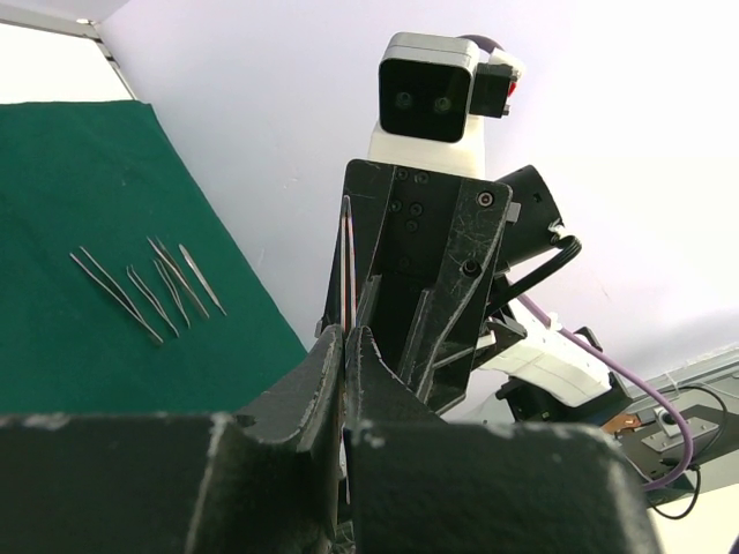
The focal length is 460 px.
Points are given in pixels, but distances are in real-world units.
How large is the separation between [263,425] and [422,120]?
0.184m

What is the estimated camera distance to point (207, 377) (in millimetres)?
570

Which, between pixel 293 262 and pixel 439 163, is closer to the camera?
pixel 439 163

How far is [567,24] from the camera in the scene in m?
0.680

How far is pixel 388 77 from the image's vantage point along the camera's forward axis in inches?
8.09

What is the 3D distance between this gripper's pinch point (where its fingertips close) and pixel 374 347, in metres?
0.030

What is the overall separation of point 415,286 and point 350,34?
2.084 feet

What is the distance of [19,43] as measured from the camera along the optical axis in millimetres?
530

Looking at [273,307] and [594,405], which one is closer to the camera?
[594,405]

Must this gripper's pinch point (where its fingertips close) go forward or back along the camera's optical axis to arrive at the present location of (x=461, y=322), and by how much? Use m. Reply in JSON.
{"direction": "forward", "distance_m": 0.056}

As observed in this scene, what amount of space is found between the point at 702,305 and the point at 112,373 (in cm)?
96.0

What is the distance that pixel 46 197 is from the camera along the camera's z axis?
46.2cm

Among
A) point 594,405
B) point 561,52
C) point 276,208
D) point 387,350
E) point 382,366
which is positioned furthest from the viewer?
point 276,208

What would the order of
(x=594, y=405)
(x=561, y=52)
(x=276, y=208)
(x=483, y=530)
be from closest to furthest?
(x=483, y=530) → (x=594, y=405) → (x=561, y=52) → (x=276, y=208)

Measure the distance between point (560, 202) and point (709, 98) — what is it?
0.864 feet

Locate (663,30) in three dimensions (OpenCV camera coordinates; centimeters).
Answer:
(44.4, -37.7, 67.2)

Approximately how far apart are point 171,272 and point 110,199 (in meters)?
0.115

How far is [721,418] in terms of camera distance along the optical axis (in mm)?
783

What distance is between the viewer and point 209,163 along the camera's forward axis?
801 mm

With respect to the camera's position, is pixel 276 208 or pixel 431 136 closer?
pixel 431 136

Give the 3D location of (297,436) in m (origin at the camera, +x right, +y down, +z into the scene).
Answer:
(-0.009, 0.021, 0.060)

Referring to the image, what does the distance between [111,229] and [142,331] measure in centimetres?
13.1

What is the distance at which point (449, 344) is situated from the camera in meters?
0.205

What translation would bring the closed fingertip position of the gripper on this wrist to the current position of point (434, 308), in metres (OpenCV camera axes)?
(0.032, -0.007, 0.032)

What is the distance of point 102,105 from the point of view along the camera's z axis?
0.619 metres

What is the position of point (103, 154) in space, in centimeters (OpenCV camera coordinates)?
(-33.7, -16.4, 57.5)

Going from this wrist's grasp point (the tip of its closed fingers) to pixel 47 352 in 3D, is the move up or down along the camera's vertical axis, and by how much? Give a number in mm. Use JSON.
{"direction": "down", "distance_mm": 44}
